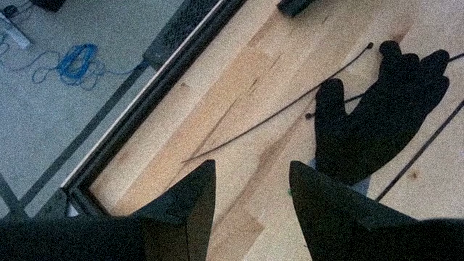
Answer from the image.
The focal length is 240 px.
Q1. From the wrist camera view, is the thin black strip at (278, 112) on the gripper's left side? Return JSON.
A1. {"value": false}

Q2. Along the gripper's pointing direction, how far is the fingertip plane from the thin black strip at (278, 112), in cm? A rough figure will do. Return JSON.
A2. {"value_cm": 20}

